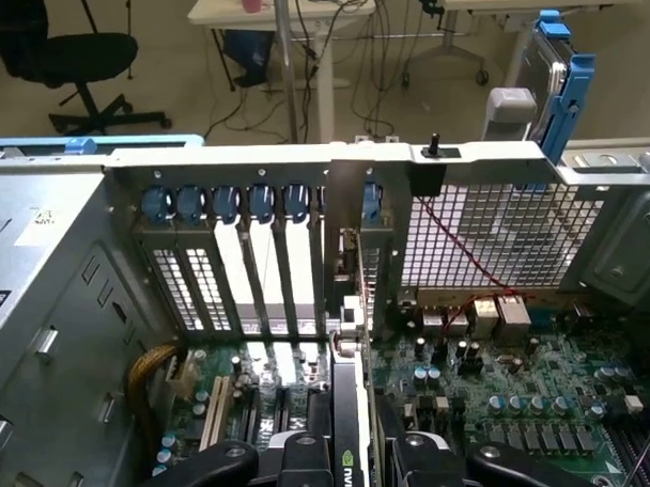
farther target (the spot at (415,298), the spot at (157,152)):
the spot at (415,298)
closest to lens, the spot at (644,350) or the spot at (385,31):
the spot at (644,350)
the spot at (285,11) z-depth:
0.574 metres
depth at the spot at (361,119):
2.335 metres
camera-to-spot at (136,31) distance:
2.992 metres
true distance the spot at (361,119) to the spot at (415,298):
2.162 metres
